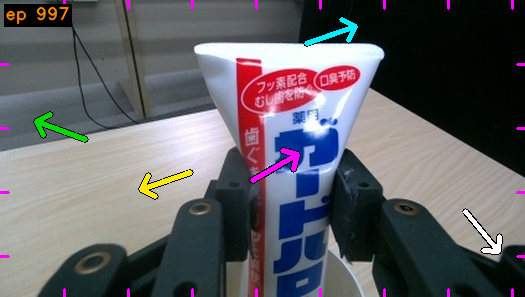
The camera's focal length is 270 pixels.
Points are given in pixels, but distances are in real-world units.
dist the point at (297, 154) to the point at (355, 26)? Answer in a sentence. They're about 1.279 m apart.
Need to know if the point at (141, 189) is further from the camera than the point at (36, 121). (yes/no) No
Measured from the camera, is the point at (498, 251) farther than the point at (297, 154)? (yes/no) Yes
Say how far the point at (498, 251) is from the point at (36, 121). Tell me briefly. Best guess: 1.561 m.
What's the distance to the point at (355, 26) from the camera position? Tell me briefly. Depth: 1.172 m.
